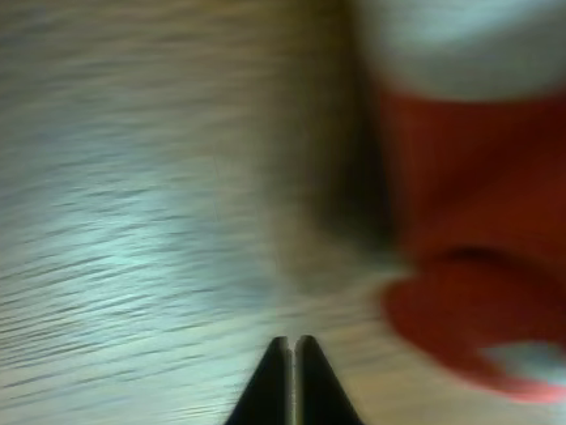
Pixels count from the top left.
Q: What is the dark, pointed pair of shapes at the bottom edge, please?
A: The gripper's fingertips
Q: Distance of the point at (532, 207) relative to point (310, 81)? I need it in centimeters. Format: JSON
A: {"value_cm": 4.2}
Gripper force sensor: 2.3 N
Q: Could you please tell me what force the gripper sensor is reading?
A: The gripper force sensor is reading 2.3 N.
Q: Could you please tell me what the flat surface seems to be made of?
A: It seems to be made of wood, or something with a wood-like grain.
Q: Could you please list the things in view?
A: A blurry red and pale object, a wood-grained surface, dark gripper tips
